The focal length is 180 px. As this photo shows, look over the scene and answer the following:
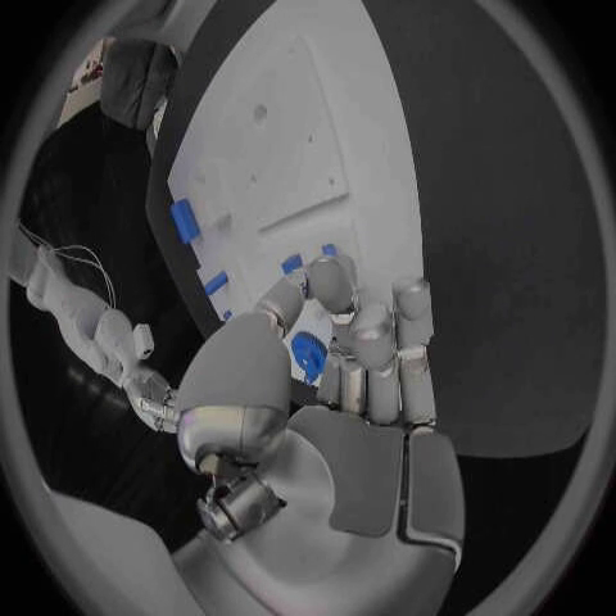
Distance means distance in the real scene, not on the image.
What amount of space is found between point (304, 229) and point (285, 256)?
36 mm

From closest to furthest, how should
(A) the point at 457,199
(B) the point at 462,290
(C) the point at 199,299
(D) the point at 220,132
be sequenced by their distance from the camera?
1. (A) the point at 457,199
2. (B) the point at 462,290
3. (D) the point at 220,132
4. (C) the point at 199,299

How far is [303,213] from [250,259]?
0.101 metres

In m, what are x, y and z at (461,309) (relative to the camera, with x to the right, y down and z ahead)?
(0.131, 0.002, 0.117)

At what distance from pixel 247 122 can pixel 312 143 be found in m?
0.072

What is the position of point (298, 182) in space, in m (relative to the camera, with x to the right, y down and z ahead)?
(-0.010, -0.081, 0.129)

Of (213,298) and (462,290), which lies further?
(213,298)

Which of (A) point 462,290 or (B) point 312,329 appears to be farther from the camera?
(B) point 312,329

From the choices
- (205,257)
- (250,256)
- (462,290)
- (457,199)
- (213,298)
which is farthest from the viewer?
(213,298)

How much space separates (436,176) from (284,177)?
0.389 feet

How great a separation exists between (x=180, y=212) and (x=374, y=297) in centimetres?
30.4

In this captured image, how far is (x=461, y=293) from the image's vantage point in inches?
4.36

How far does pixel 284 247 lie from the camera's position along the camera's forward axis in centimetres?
17.7

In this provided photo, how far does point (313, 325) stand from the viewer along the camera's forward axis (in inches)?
8.54

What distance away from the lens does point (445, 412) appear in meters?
0.178

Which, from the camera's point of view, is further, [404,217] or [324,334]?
[324,334]

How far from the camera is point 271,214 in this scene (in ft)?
0.526

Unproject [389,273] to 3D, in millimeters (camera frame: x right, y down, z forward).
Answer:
(66, -22, 136)

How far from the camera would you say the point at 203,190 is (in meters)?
0.176

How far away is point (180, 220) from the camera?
0.742ft

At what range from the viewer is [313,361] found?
228 millimetres

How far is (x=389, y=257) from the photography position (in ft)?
0.426

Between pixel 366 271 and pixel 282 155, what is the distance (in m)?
0.107
